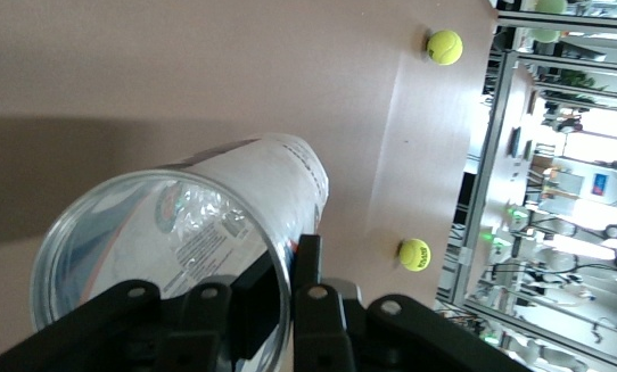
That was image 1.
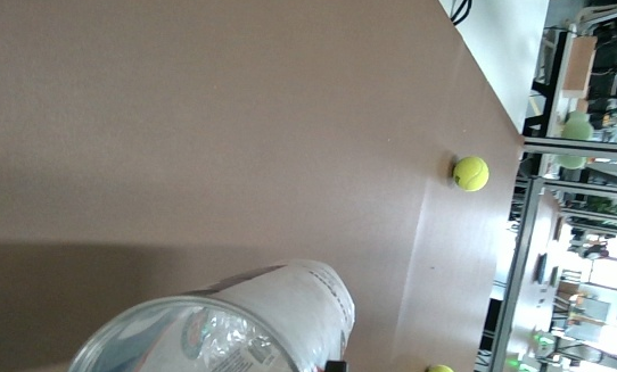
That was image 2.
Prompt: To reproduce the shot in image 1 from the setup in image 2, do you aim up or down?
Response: down

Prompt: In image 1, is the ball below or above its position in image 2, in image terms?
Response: above

